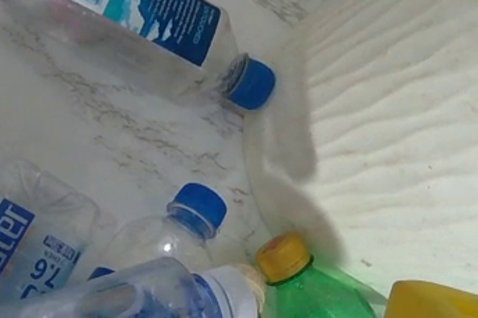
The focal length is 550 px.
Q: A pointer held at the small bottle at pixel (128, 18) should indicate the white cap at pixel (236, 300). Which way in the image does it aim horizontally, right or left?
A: Right
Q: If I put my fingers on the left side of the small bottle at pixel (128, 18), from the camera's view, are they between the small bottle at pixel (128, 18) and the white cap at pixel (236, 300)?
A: No
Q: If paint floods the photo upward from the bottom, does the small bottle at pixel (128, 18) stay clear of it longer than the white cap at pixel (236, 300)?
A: Yes
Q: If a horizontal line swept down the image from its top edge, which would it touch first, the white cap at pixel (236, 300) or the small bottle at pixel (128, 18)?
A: The small bottle
